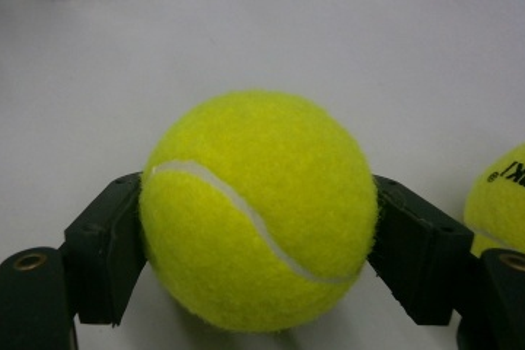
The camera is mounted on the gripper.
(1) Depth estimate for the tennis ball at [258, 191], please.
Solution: ~6.3cm
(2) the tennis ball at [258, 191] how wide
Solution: ~5.5cm
